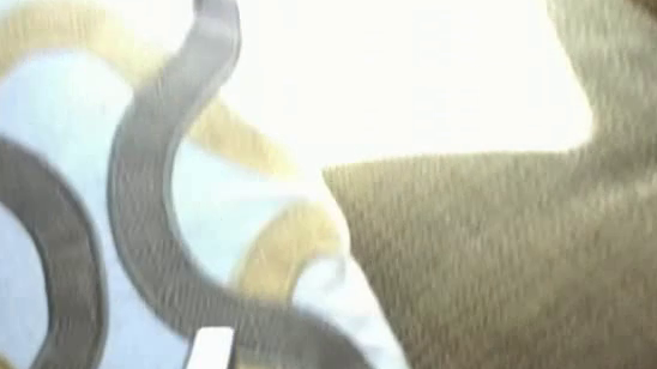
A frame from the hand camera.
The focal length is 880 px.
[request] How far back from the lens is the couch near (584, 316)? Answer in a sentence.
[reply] The couch near (584, 316) sits 35.7 centimeters from the camera.
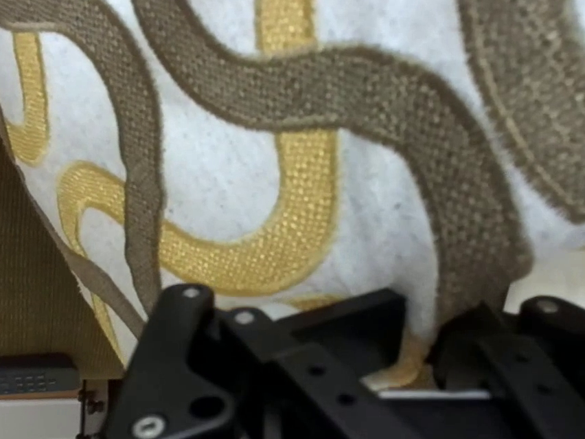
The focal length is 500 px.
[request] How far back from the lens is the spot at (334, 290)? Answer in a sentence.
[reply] The spot at (334, 290) sits 13.8 centimeters from the camera.
